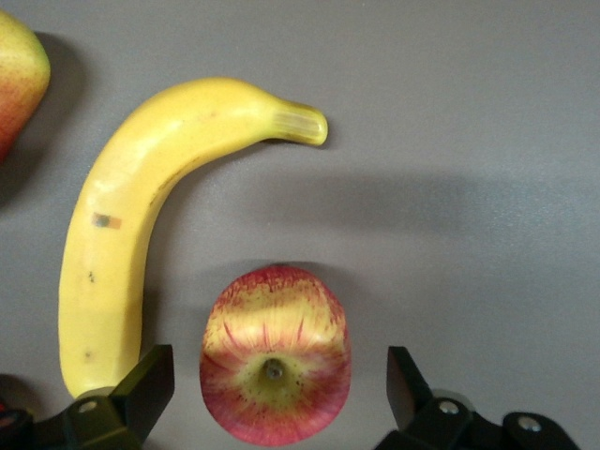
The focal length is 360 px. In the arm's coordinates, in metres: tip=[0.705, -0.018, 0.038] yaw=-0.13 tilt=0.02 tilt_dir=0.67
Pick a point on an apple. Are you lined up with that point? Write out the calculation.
Apple: pixel (275, 370)
Going straight down, the gripper lands at: (280, 366)
Offset right in the image ≈ -0.002 m
Offset up in the image ≈ 0.005 m
Image right, in the arm's axes = (cos(yaw), sin(yaw)) = (cos(-0.13), sin(-0.13)) = (0.992, -0.130)
Image up, in the arm's axes = (-sin(yaw), cos(yaw)) = (0.130, 0.992)
Move = offset right · image right + offset up · image up = -0.002 · (0.992, -0.130) + 0.005 · (0.130, 0.992) = (-0.001, 0.005) m
New position = tip + move = (0.705, -0.018) + (-0.001, 0.005) = (0.704, -0.013) m
Length of the move = √((-0.001)² + 0.005²) = 0.005 m
Lined up (within 0.02 m)? 0.005 < 0.02, so yes
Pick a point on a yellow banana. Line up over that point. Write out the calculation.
Yellow banana: pixel (141, 217)
Going straight down, the gripper lands at: (280, 366)
Offset right in the image ≈ -0.063 m
Offset up in the image ≈ 0.068 m
Image right, in the arm's axes = (cos(yaw), sin(yaw)) = (cos(-0.13), sin(-0.13)) = (0.992, -0.130)
Image up, in the arm's axes = (-sin(yaw), cos(yaw)) = (0.130, 0.992)
Move = offset right · image right + offset up · image up = -0.063 · (0.992, -0.130) + 0.068 · (0.130, 0.992) = (-0.054, 0.076) m
New position = tip + move = (0.705, -0.018) + (-0.054, 0.076) = (0.651, 0.058) m
Length of the move = √((-0.054)² + 0.076²) = 0.093 m
Lined up before moving (within 0.02 m)? 0.093 ≥ 0.02, so no
